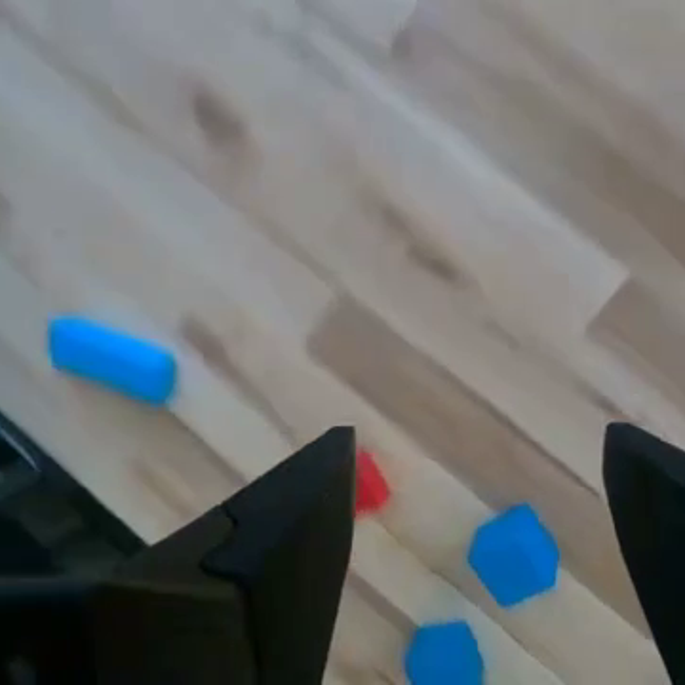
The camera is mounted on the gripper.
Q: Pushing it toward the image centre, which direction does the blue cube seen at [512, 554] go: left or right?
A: left
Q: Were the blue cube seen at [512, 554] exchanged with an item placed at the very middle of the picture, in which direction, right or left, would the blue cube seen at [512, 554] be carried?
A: left
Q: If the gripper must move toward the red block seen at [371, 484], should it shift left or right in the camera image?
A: left
